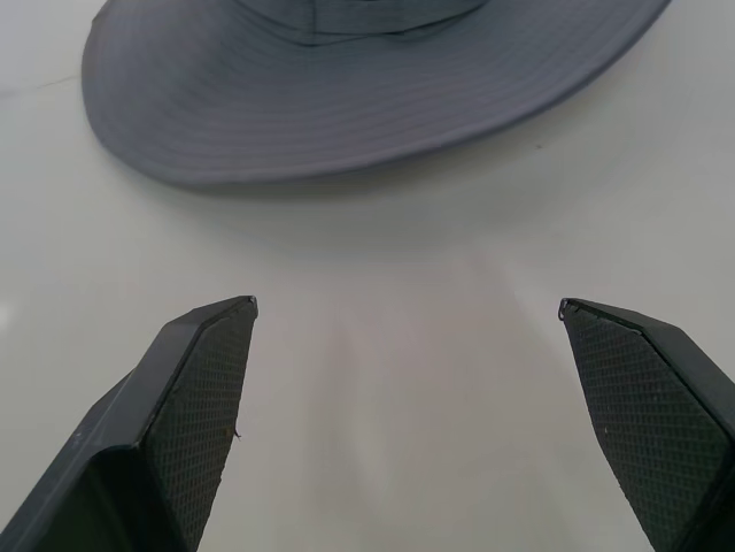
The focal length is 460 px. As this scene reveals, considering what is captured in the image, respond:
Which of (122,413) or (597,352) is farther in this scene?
(597,352)

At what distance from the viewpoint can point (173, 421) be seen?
0.202 ft

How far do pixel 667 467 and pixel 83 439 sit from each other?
0.082 metres

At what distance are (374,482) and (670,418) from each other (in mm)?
91

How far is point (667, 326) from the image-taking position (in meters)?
0.075

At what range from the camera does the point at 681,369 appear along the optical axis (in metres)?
0.066

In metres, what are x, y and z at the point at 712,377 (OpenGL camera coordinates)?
(0.050, -0.014, -0.064)

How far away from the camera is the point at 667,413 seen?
6.7 cm

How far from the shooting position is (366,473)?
0.452ft

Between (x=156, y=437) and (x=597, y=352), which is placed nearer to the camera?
(x=156, y=437)

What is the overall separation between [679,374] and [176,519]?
0.245ft

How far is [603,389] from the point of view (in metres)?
0.085

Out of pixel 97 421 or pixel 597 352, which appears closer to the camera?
pixel 97 421

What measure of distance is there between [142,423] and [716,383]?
0.078 meters

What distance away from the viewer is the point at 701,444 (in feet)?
0.199

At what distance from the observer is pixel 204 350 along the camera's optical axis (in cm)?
7.2

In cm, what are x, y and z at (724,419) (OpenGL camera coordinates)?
(4.6, -1.8, -5.8)

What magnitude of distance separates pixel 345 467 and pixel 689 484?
97 mm

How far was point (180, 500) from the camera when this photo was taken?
63 millimetres

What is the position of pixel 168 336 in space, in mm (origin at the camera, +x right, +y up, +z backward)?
(-32, -9, -73)

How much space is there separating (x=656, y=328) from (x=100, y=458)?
84 mm
